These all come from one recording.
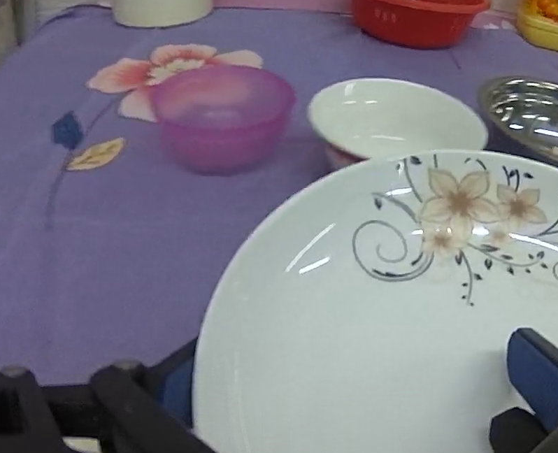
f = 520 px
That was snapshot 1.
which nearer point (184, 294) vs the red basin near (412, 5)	point (184, 294)
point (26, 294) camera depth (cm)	26.8
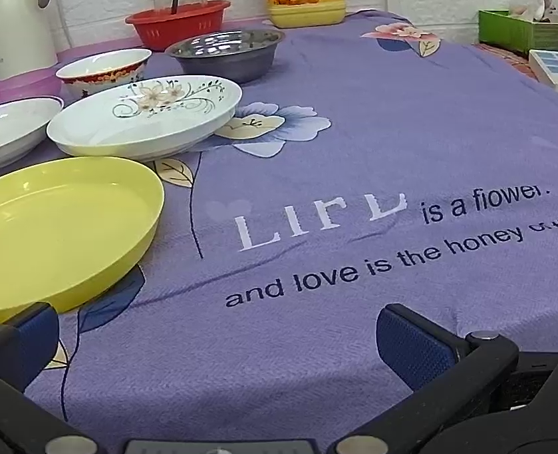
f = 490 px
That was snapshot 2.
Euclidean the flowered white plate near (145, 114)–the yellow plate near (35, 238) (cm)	21.7
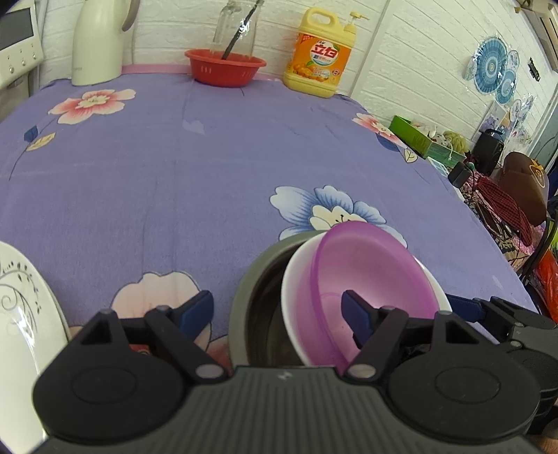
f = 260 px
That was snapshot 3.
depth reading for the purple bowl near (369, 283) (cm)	16.7
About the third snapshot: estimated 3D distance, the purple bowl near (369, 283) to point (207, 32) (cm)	68.3
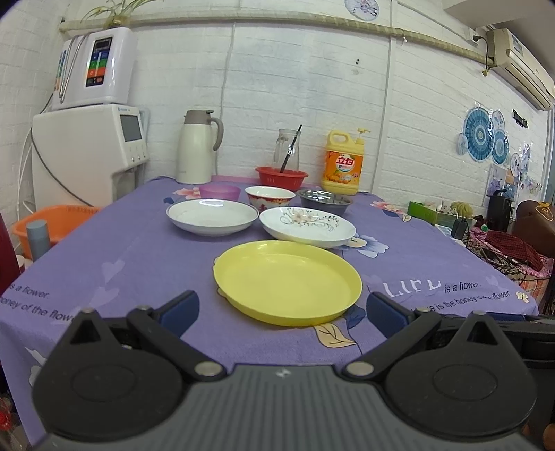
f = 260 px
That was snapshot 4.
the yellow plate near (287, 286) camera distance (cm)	31.8
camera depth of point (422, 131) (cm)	104.4
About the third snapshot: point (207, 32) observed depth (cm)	49.4
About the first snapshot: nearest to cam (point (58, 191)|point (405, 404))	point (405, 404)
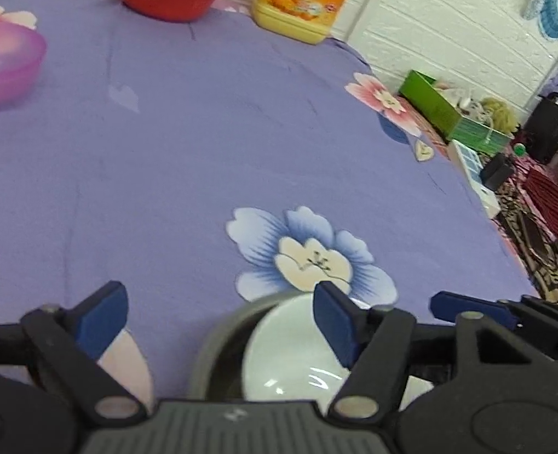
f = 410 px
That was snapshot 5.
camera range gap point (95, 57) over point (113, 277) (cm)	14.5
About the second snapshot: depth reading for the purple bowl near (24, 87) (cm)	51.8
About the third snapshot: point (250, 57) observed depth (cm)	48.1
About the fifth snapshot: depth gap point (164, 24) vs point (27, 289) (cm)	30.4
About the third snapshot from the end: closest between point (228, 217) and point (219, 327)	point (219, 327)
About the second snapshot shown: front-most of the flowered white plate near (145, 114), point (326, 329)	point (326, 329)
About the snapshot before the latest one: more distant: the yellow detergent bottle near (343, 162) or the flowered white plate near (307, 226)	yellow detergent bottle
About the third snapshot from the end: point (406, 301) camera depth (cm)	15.5
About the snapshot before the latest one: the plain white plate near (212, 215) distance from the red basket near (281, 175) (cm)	36.4
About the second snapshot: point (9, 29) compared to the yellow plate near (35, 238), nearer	yellow plate near (35, 238)
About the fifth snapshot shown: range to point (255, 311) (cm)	20.5
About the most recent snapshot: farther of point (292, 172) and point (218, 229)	point (292, 172)
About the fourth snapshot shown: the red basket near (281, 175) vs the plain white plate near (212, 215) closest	plain white plate
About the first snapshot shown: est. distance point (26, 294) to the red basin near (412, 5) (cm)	45.1
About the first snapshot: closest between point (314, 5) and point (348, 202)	point (348, 202)
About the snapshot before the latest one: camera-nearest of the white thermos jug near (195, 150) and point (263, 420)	point (263, 420)
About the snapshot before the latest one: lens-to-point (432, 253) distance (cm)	47.8
